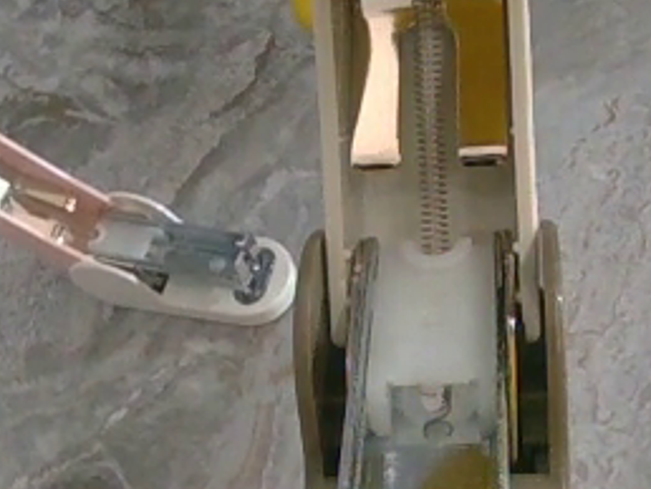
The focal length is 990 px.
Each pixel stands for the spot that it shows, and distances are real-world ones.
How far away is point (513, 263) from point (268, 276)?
204mm

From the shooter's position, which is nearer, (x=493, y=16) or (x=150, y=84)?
(x=493, y=16)

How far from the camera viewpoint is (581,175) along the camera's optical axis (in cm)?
30.2

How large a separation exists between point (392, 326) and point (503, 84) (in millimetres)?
27

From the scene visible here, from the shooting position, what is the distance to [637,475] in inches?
9.88

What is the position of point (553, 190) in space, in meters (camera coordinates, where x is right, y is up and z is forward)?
(0.070, 0.017, 0.301)

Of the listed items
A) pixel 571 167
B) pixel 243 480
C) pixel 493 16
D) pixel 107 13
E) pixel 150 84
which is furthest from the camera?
pixel 107 13

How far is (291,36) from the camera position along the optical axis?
36.0 cm

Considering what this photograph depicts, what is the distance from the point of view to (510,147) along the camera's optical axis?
103 millimetres

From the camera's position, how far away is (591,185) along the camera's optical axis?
0.299 meters

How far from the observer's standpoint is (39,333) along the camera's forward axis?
0.320 metres

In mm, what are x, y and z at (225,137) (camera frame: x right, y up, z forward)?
(-33, 36, 343)

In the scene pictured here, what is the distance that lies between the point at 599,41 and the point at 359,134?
0.800 ft

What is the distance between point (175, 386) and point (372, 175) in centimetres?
20.5

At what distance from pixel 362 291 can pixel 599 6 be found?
0.865 feet

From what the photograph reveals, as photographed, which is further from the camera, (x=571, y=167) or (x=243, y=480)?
(x=571, y=167)

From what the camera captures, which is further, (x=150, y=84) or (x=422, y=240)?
(x=150, y=84)

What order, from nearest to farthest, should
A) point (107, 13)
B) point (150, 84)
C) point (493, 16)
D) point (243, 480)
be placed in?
point (493, 16) → point (243, 480) → point (150, 84) → point (107, 13)

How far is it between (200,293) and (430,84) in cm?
20.8

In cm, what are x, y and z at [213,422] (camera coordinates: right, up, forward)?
(-3.2, -5.2, 28.9)

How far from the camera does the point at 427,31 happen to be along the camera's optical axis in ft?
0.331

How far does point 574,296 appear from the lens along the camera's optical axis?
28.1 cm

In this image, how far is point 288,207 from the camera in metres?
0.322
